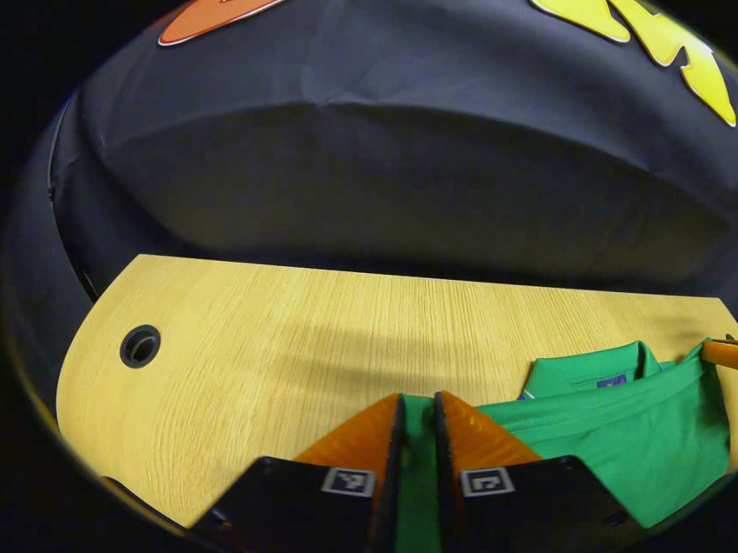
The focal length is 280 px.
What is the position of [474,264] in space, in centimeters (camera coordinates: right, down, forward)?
(10.0, -1.3, 25.1)

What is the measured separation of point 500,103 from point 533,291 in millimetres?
194

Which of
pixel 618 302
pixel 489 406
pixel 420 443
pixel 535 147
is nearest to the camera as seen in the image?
pixel 420 443

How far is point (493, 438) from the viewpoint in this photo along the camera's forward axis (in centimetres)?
8.3

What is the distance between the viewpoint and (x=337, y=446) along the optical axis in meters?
0.09

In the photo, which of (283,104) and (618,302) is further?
(618,302)

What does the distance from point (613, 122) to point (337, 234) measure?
0.907 ft

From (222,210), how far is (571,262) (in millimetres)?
361

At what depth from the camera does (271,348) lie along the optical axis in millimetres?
182

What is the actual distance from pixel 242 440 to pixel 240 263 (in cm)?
18.9

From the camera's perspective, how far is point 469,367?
16.9cm

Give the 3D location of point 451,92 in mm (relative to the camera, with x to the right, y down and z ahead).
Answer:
(50, -153, 153)

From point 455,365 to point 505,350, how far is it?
43 millimetres

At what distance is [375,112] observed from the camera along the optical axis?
17.3 centimetres

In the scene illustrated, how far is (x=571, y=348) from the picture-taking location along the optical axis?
17.4cm

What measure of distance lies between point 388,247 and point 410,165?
88mm

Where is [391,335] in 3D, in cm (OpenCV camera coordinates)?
(1.5, 4.8, 19.4)

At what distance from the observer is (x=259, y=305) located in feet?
0.71

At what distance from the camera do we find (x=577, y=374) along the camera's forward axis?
0.482 feet

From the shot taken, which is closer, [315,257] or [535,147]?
[535,147]

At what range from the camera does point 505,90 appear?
14.2cm

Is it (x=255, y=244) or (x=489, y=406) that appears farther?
(x=255, y=244)

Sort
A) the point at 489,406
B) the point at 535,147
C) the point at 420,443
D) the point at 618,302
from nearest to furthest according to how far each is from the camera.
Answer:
the point at 420,443 → the point at 489,406 → the point at 535,147 → the point at 618,302
